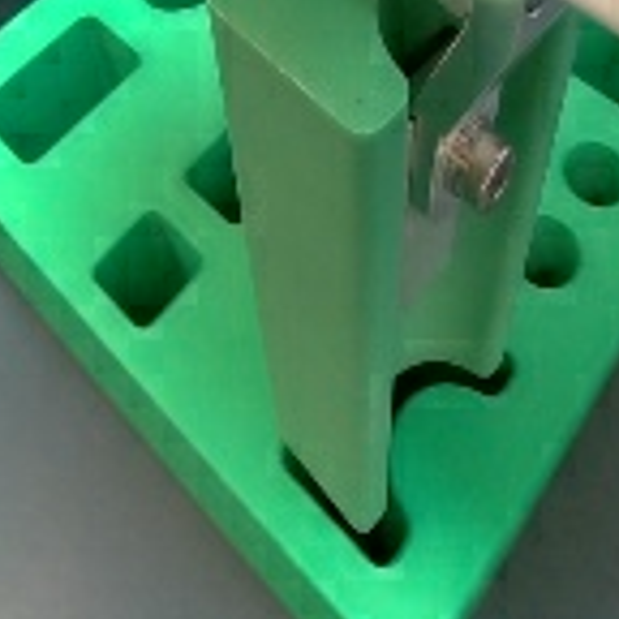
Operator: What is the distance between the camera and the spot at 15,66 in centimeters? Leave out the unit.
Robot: 25.0
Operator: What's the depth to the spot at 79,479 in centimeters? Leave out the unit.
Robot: 23.1
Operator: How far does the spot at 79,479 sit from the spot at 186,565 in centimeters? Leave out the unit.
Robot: 4.6
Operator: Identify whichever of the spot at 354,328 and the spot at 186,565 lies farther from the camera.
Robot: spot at 186,565
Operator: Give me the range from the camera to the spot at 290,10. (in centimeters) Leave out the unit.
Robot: 10.5
